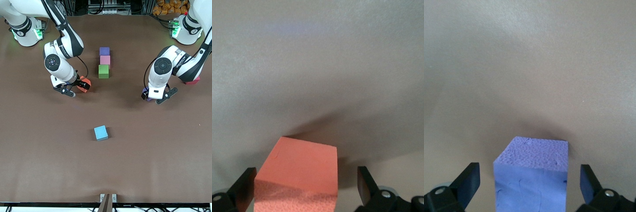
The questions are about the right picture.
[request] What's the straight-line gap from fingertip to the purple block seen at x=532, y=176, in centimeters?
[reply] around 3.9 centimeters
